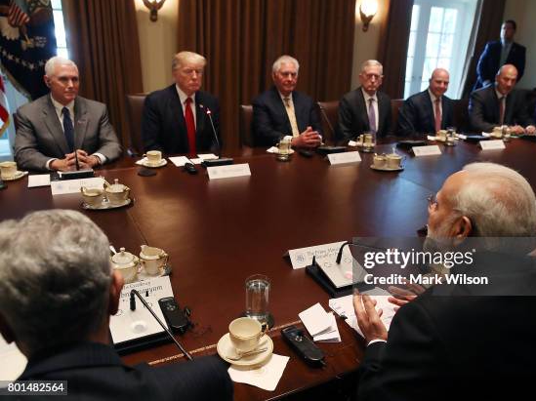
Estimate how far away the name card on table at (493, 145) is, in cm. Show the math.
Edges: (479, 145), (505, 144)
True span ~ 18.1 cm
Span in the image = sqrt((505 - 479)**2 + (145 - 144)**2) = 26 px
Focal length ~ 430 px
Depth = focal length * true span / span in the image = 430 * 18.1 / 26 = 299.3 cm
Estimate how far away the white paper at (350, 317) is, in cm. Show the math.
Edges: (330, 308), (390, 295)
True span ~ 16.4 cm
Span in the image = sqrt((390 - 330)**2 + (308 - 295)**2) = 61 px
Depth = focal length * true span / span in the image = 430 * 16.4 / 61 = 115.6 cm
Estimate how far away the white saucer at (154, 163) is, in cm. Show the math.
Edges: (141, 160), (167, 161)
True span ~ 13.9 cm
Span in the image = sqrt((167 - 141)**2 + (161 - 160)**2) = 26 px
Depth = focal length * true span / span in the image = 430 * 13.9 / 26 = 229.9 cm
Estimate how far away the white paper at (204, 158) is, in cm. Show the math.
Edges: (191, 161), (215, 154)
True span ~ 13.9 cm
Span in the image = sqrt((215 - 191)**2 + (161 - 154)**2) = 25 px
Depth = focal length * true span / span in the image = 430 * 13.9 / 25 = 239.1 cm
